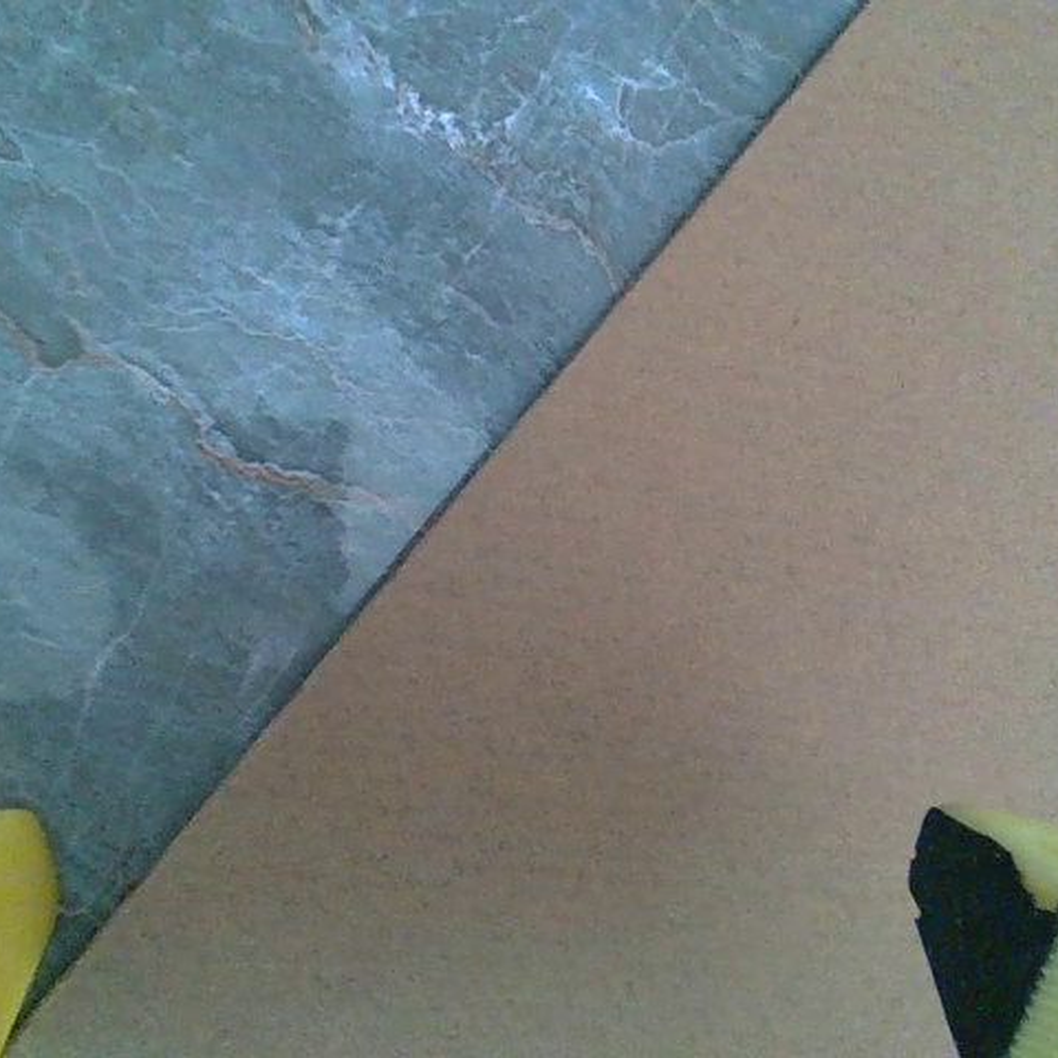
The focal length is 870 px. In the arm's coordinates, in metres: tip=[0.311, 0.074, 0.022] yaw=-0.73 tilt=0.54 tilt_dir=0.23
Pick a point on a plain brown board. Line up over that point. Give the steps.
Plain brown board: pixel (823, 563)
Going straight down, the gripper lands at: (442, 805)
Gap right in the image: about 0.057 m
Gap up in the image: about 0.029 m
Image right, in the arm's axes = (cos(yaw), sin(yaw)) = (cos(-0.73), sin(-0.73)) = (0.745, -0.667)
Image up, in the arm's axes = (-sin(yaw), cos(yaw)) = (0.667, 0.745)
Move = gap right * image right + gap up * image up = 0.057 * (0.745, -0.667) + 0.029 * (0.667, 0.745) = (0.062, -0.016) m
Target = tip + move = (0.311, 0.074) + (0.062, -0.016) = (0.373, 0.058) m
Distance to move = sqrt(0.062^2 + (-0.016)^2) = 0.064 m
Already lined up (within 0.02 m)? 0.064 >= 0.02, so no
